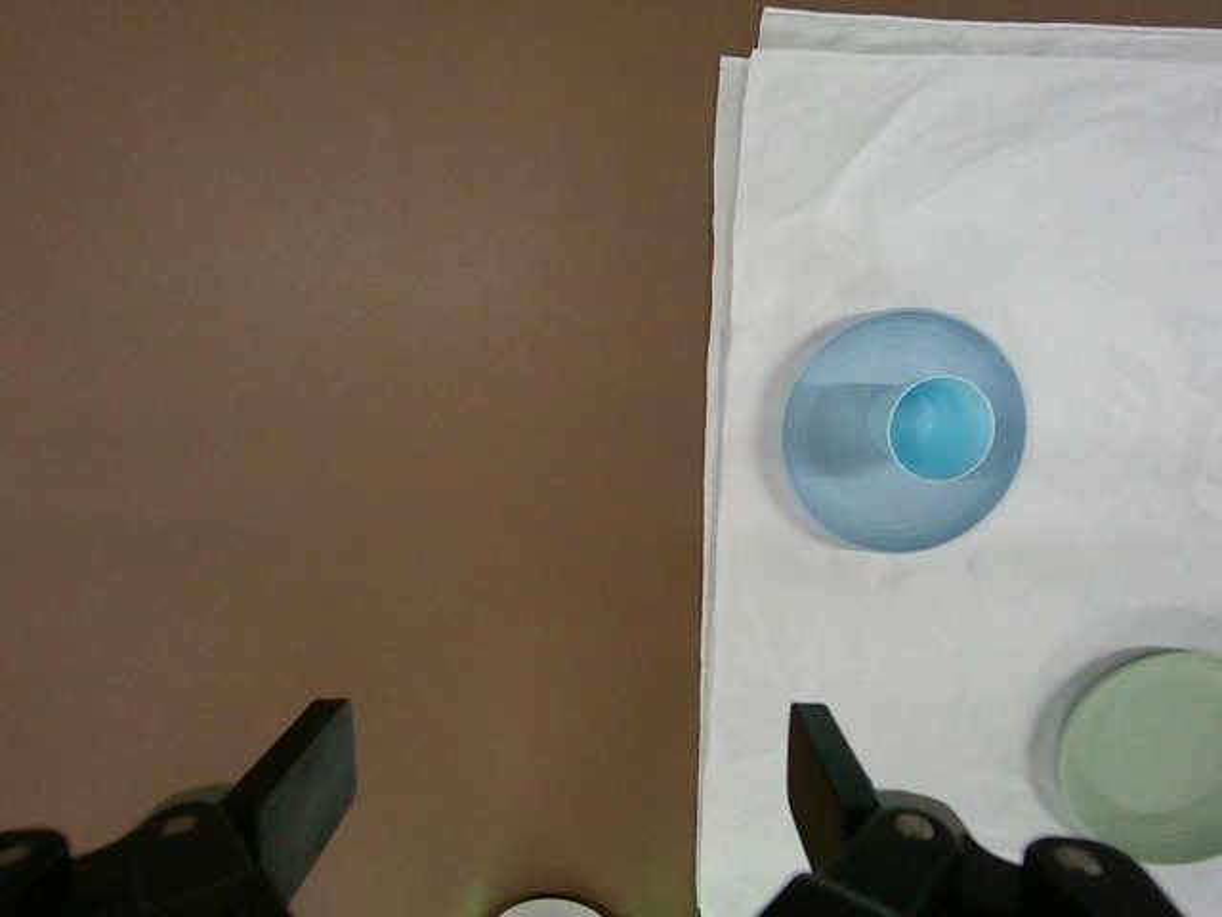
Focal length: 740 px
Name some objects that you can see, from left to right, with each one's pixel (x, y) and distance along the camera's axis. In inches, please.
- blue plate: [848, 488], 24.2 in
- light blue cup: [936, 428], 22.7 in
- white cloth: [1054, 190], 22.9 in
- green plate: [1140, 753], 25.3 in

